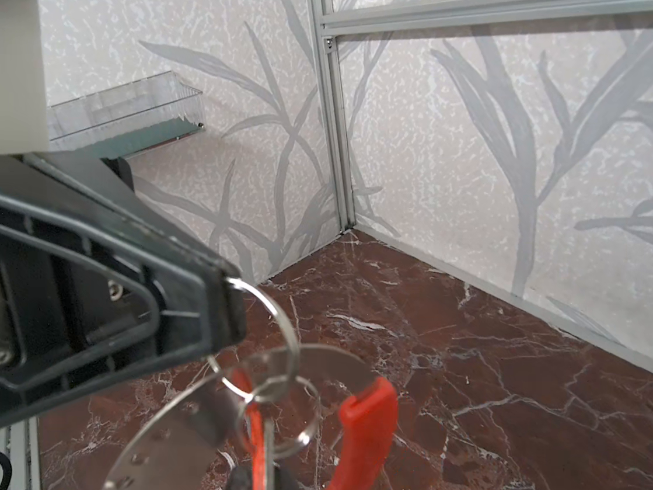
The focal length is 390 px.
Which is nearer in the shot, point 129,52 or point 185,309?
point 185,309

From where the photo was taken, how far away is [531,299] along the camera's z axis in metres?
0.686

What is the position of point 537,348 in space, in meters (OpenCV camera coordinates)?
(0.276, 0.133, 0.589)

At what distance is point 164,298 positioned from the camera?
0.072m

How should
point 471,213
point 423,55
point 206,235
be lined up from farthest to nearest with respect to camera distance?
point 206,235 → point 471,213 → point 423,55

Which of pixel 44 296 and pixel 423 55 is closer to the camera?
pixel 44 296

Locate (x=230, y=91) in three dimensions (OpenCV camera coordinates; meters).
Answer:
(-0.179, -0.259, 0.704)

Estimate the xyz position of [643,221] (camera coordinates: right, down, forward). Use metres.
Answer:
(0.358, -0.024, 0.533)

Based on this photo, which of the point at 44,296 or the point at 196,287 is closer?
the point at 196,287

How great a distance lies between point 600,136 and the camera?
0.528 m

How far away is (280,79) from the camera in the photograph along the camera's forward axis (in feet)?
2.491

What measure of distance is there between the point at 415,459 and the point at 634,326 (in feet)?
1.105

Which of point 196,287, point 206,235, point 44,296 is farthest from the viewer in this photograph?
point 206,235

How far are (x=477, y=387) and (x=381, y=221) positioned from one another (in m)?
0.420

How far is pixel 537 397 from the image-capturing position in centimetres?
52.9

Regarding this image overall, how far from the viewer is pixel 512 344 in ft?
1.964

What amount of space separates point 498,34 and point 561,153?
163mm

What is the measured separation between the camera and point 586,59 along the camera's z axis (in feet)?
1.665

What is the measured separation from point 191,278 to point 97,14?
0.648 m

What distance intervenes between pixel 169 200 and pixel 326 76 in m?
0.386

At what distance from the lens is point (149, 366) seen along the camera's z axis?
0.075 meters

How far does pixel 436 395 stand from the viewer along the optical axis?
54.3 cm

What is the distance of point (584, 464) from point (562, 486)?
0.036m
